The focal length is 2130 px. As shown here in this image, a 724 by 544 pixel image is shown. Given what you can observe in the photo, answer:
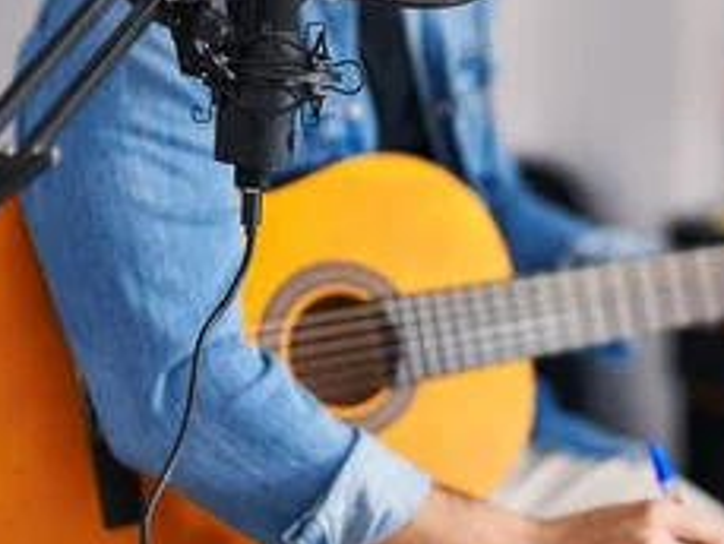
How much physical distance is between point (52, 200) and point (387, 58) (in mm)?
547

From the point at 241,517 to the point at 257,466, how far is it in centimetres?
6

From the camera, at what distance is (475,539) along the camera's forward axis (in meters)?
1.69

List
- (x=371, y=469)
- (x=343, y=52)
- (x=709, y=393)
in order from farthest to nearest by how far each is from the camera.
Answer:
(x=709, y=393), (x=343, y=52), (x=371, y=469)

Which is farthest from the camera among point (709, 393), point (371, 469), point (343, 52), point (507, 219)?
point (709, 393)

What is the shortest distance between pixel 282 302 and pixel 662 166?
154 centimetres

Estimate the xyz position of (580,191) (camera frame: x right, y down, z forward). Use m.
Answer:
(0.35, -0.13, 3.41)

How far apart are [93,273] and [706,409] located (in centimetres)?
172

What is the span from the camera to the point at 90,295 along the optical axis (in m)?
1.71

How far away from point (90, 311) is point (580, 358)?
5.66ft

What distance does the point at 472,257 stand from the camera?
202 centimetres

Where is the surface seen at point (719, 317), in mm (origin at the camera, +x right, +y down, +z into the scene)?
(370, 48, 2188)

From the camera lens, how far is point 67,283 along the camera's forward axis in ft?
5.66

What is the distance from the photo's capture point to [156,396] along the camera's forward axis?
66.6 inches

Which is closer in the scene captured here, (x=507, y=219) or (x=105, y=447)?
(x=105, y=447)

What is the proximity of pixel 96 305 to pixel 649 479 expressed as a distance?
0.77 m

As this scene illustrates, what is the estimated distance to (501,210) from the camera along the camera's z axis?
7.86ft

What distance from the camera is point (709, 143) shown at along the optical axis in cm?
331

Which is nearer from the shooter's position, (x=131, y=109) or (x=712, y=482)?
(x=131, y=109)

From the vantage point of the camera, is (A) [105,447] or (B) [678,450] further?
(B) [678,450]

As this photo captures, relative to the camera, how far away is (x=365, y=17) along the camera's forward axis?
218cm

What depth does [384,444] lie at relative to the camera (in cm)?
190

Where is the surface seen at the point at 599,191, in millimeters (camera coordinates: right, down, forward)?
(385, -131, 3444)
